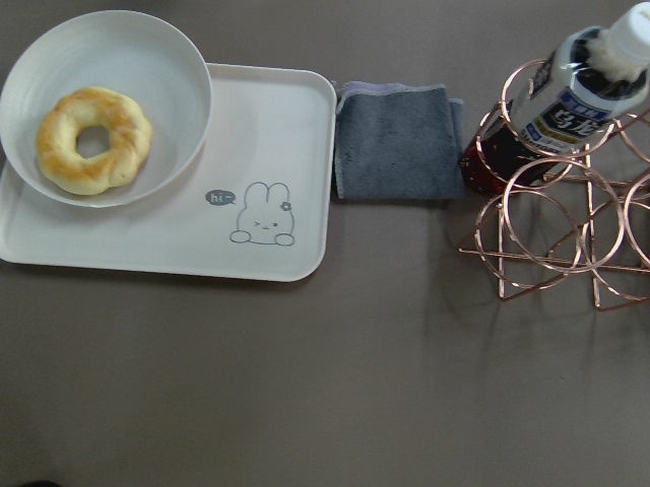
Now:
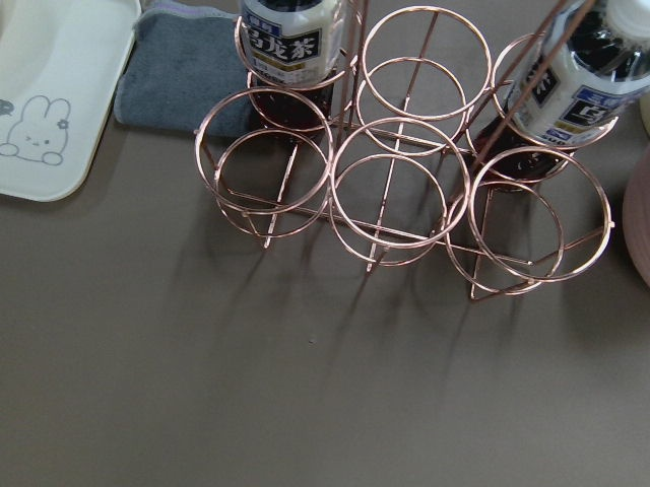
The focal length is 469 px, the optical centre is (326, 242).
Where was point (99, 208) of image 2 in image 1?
[339, 280]
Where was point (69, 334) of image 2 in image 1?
[343, 403]
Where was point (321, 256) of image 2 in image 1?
[550, 297]
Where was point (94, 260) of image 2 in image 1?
[348, 329]
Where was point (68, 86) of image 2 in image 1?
[281, 170]
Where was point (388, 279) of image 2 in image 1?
[614, 310]
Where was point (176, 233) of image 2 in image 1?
[415, 294]
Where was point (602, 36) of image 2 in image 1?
out of view
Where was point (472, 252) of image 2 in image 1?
out of view
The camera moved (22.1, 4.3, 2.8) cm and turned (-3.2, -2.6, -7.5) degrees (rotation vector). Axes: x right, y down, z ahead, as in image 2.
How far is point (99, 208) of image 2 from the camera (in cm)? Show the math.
In image 1: (339, 280)
Lens distortion: small
Corrected for the turn = (339, 280) rotated by (3.2, 2.6, 7.5) degrees = (357, 257)
Shift in x = 357 − 99 = 258 px
Pixels from centre = 357 − 326 = 31 px
Depth = (focal length × move right − pixels from centre × move ahead) ÷ shift = (469 × 22.1 − 31 × 2.8) ÷ 258 = (10364.9 − 86.8) ÷ 258 = 10278.1 ÷ 258 = 39.8 cm
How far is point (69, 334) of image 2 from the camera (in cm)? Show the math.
In image 1: (343, 403)
Lens distortion: small
Corrected for the turn = (343, 403) rotated by (3.2, 2.6, 7.5) degrees = (345, 377)
Shift in x = 345 − 69 = 276 px
Pixels from centre = 345 − 326 = 19 px
Depth = (focal length × move right − pixels from centre × move ahead) ÷ shift = (469 × 22.1 − 19 × 2.8) ÷ 276 = (10364.9 − 53.2) ÷ 276 = 10311.7 ÷ 276 = 37.4 cm
